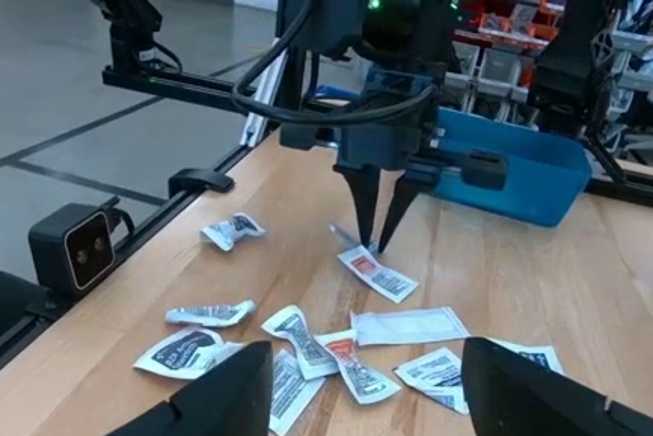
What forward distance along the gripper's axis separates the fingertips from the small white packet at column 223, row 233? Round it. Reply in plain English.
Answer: The gripper's remaining advance to be level with the small white packet at column 223, row 233 is 29 centimeters.
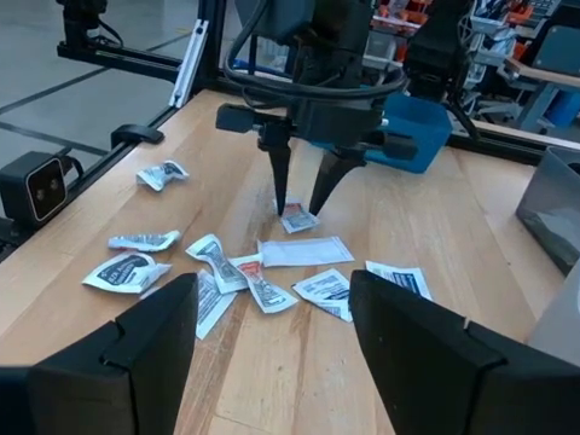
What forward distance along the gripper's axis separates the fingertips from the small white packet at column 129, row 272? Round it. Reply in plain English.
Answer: The gripper's remaining advance to be level with the small white packet at column 129, row 272 is 16 centimeters.
